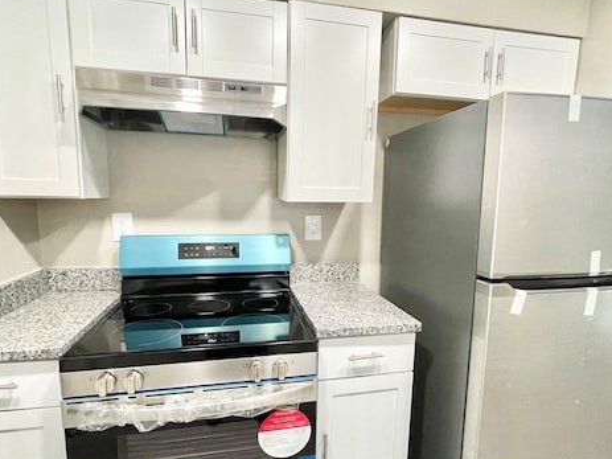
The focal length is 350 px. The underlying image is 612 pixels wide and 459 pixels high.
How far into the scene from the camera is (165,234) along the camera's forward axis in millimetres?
1688

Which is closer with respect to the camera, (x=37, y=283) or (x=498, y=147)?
(x=498, y=147)

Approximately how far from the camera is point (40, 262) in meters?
1.61

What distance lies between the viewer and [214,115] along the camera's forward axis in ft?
4.87

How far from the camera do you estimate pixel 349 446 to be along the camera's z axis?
4.25 feet

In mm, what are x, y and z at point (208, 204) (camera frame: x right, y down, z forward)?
(-481, -120, 1746)

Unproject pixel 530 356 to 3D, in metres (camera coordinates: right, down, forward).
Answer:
(0.75, 0.43, 1.17)

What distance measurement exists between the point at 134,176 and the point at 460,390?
1648 millimetres

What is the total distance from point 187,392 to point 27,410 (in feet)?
1.49

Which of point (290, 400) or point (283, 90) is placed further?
point (283, 90)

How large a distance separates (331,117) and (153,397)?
47.7 inches

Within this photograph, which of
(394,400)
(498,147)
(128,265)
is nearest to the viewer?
(498,147)

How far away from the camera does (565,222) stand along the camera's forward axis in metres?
1.14

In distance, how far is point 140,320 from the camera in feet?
4.53

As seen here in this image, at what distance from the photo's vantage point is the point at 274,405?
1165 millimetres

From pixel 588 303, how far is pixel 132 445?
61.6 inches

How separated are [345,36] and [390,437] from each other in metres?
1.59

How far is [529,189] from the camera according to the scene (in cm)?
110

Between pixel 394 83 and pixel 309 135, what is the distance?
44 centimetres

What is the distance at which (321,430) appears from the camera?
4.12 ft

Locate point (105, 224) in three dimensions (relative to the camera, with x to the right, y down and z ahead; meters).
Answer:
(-0.94, -0.02, 1.66)

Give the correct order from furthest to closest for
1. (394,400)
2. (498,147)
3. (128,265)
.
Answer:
(128,265), (394,400), (498,147)
